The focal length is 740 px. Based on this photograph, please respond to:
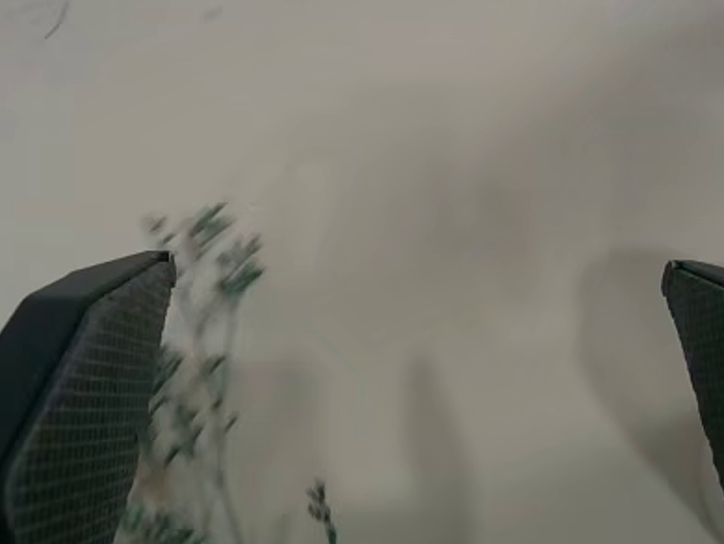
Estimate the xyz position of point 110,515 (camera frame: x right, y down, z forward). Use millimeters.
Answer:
(-27, 26, 79)

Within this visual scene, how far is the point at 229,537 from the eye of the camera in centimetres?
21.8

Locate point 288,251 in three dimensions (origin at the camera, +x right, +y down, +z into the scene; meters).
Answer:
(-0.028, -0.008, 0.286)

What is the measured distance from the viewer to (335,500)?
22.3 centimetres

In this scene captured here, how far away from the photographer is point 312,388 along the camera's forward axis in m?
0.247

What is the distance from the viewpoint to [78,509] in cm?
7.1

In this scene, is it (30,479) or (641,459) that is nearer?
(30,479)

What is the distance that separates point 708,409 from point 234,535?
6.30 inches

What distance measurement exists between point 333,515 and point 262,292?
0.292 ft

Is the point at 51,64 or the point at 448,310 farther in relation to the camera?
the point at 51,64

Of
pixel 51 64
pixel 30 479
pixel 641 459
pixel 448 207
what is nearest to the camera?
pixel 30 479

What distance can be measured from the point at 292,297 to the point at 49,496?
206 mm

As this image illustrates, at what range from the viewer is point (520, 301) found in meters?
0.258

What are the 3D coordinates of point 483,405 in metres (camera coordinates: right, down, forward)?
(0.039, 0.042, 0.236)

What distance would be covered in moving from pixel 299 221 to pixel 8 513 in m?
0.240

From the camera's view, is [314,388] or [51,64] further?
[51,64]

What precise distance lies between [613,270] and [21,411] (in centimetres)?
23.0

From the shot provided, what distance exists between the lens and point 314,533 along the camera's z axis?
216 mm

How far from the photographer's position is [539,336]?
248 mm

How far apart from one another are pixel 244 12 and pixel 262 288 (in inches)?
8.16

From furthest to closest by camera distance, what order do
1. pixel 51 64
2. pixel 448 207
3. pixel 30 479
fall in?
1. pixel 51 64
2. pixel 448 207
3. pixel 30 479

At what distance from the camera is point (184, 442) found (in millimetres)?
238

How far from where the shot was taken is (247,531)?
0.716 ft
